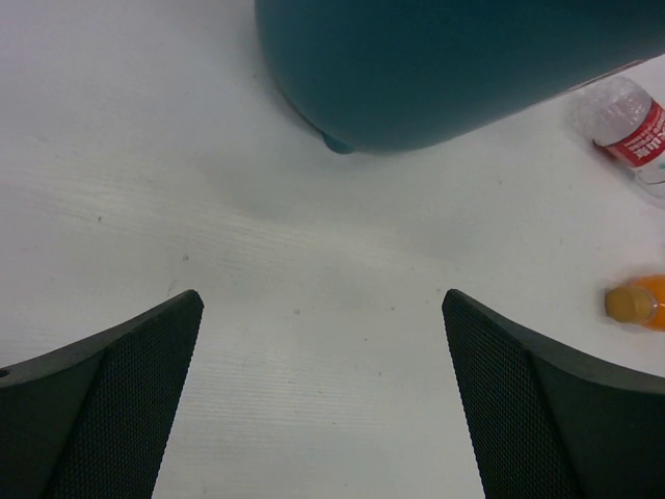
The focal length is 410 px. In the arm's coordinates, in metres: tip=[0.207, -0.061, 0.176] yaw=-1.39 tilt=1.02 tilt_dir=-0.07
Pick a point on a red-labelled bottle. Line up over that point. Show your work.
Red-labelled bottle: at (629, 125)
Going straight down, the gripper lands at: (240, 313)
Gap right in the picture ≈ 0.382 m
Gap up in the picture ≈ 0.193 m
Picture right, in the arm's axes = (cos(yaw), sin(yaw)) = (cos(-1.39), sin(-1.39)) = (0.180, -0.984)
Picture up, in the arm's axes = (-sin(yaw), cos(yaw)) = (0.984, 0.180)
Move = gap right × picture right + gap up × picture up = 0.382 × (0.180, -0.984) + 0.193 × (0.984, 0.180) = (0.259, -0.341) m
New position = tip + move = (0.207, -0.061) + (0.259, -0.341) = (0.466, -0.402) m
Length of the move = √(0.259² + (-0.341)²) = 0.428 m
Lined up before moving (within 0.02 m)? 0.428 ≥ 0.02, so no
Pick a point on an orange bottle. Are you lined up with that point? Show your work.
Orange bottle: at (635, 303)
Going straight down, the gripper lands at: (240, 313)
Gap right in the picture ≈ 0.406 m
Gap up in the picture ≈ 0.009 m
Picture right, in the arm's axes = (cos(yaw), sin(yaw)) = (cos(-1.39), sin(-1.39)) = (0.180, -0.984)
Picture up, in the arm's axes = (-sin(yaw), cos(yaw)) = (0.984, 0.180)
Move = gap right × picture right + gap up × picture up = 0.406 × (0.180, -0.984) + 0.009 × (0.984, 0.180) = (0.082, -0.398) m
New position = tip + move = (0.207, -0.061) + (0.082, -0.398) = (0.289, -0.459) m
Length of the move = √(0.082² + (-0.398)²) = 0.406 m
Lined up (within 0.02 m)? 0.406 ≥ 0.02, so no
